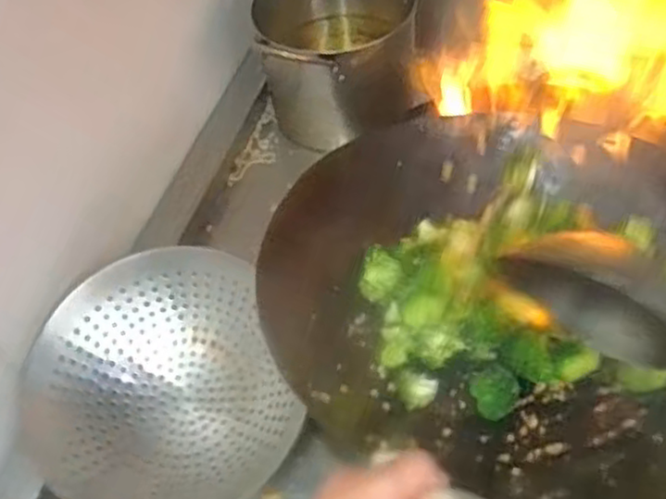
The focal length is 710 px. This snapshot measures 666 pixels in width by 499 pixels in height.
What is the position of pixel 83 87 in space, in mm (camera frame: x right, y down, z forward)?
(-263, -169, 774)

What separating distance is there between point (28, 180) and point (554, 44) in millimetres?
541

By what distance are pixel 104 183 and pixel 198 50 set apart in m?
0.260

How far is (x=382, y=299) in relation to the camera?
2.244ft

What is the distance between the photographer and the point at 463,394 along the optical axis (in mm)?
627

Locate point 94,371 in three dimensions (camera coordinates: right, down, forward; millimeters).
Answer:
(-265, 137, 788)

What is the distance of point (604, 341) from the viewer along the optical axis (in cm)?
49.5

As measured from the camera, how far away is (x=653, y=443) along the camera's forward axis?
550mm

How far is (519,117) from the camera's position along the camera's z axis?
0.750 meters

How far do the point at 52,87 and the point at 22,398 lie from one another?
32.6cm

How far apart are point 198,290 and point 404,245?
0.253 m

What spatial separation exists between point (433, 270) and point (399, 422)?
0.152 metres

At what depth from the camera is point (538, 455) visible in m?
0.569

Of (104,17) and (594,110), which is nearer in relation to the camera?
(594,110)

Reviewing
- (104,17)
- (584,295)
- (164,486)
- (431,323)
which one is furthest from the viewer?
(104,17)

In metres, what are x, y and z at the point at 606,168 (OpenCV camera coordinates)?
(0.264, -0.076, 0.688)

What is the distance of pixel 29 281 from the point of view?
749 millimetres

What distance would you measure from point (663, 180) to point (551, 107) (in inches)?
5.29

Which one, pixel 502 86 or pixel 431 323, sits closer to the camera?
pixel 431 323

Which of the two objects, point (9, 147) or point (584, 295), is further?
point (9, 147)

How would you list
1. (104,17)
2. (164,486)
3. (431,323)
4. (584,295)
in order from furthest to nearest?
(104,17), (164,486), (431,323), (584,295)

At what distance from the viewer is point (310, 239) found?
0.664 m

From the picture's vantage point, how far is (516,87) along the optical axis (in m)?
0.739
